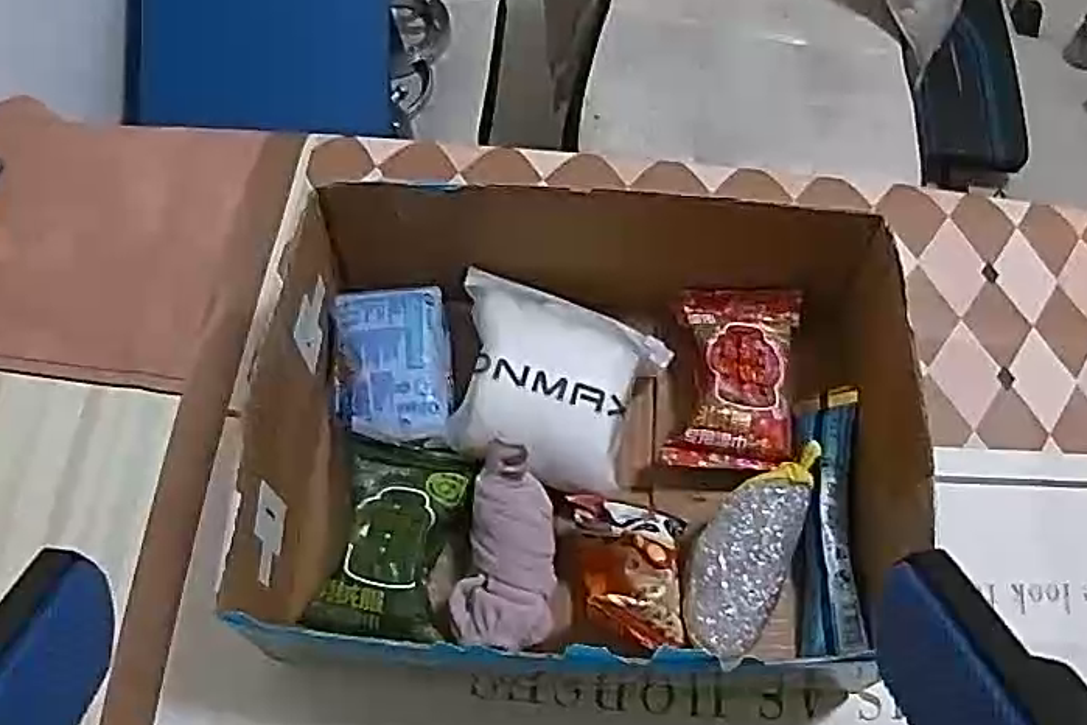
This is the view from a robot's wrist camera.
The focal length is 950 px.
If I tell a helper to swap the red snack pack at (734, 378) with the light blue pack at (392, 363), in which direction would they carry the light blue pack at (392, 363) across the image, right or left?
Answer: right
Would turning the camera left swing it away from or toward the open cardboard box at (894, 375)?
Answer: away from
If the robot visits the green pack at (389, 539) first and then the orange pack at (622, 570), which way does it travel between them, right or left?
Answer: right
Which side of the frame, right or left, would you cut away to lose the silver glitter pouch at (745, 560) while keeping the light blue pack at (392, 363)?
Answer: right
